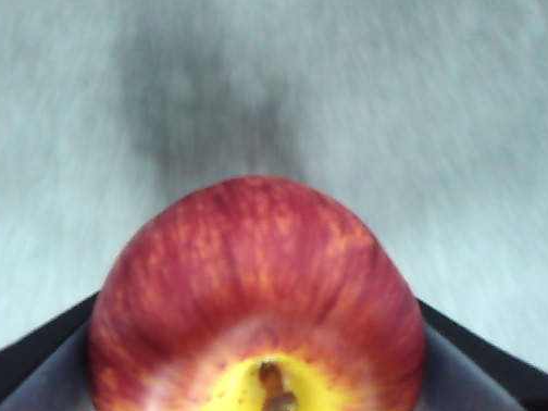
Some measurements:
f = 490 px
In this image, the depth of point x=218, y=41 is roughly 14.6 centimeters.
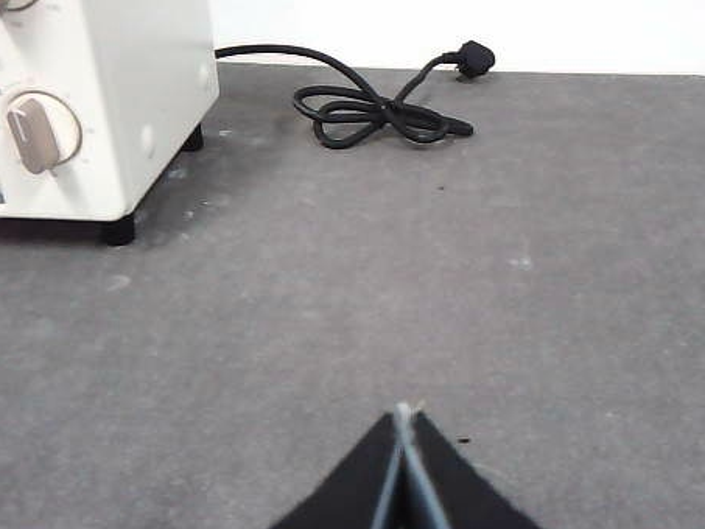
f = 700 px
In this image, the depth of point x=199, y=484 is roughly 26.8 centimeters.
